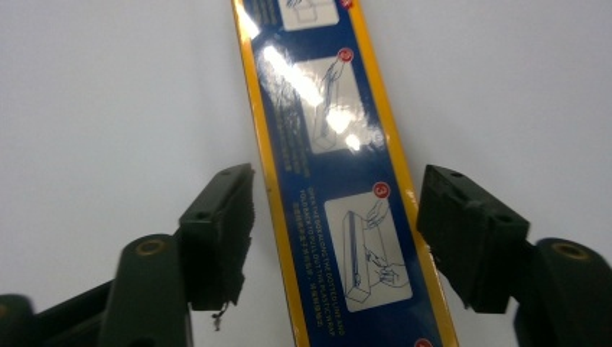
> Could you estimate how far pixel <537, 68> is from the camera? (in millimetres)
192 mm
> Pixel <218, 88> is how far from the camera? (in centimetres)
17.4 cm
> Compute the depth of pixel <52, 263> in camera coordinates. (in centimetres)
14.9 cm
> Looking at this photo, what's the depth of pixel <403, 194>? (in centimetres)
12.6 cm
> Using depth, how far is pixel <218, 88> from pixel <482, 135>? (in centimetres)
15.2 cm
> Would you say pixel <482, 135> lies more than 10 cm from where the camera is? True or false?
True
